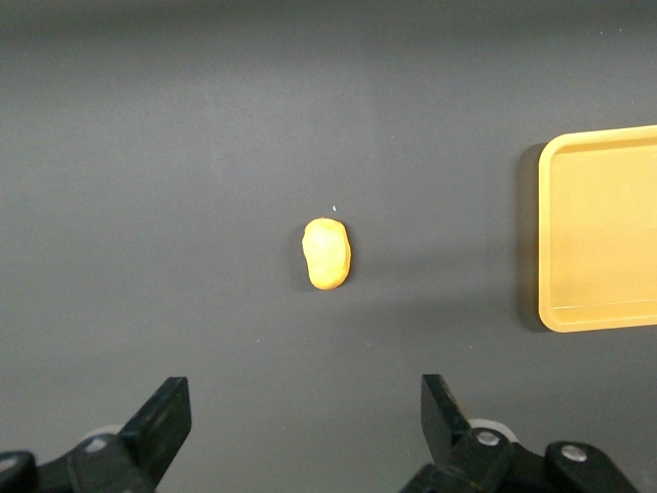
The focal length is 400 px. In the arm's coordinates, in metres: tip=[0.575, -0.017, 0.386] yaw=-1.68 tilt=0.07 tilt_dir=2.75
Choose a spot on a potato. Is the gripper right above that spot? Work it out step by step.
Potato: pixel (325, 254)
Spot straight below the gripper: (328, 258)
Offset right in the image ~ -0.004 m
Offset up in the image ~ 0.006 m
Image right, in the arm's axes = (cos(yaw), sin(yaw)) = (cos(-1.68), sin(-1.68)) = (-0.109, -0.994)
Image up, in the arm's axes = (-sin(yaw), cos(yaw)) = (0.994, -0.109)
Move = offset right * image right + offset up * image up = -0.004 * (-0.109, -0.994) + 0.006 * (0.994, -0.109) = (0.006, 0.003) m
Target = tip + move = (0.575, -0.017) + (0.006, 0.003) = (0.581, -0.014) m
Length of the move = sqrt(0.006**2 + 0.003**2) = 0.007 m
Lined up (within 0.02 m)? 0.007 < 0.02, so yes
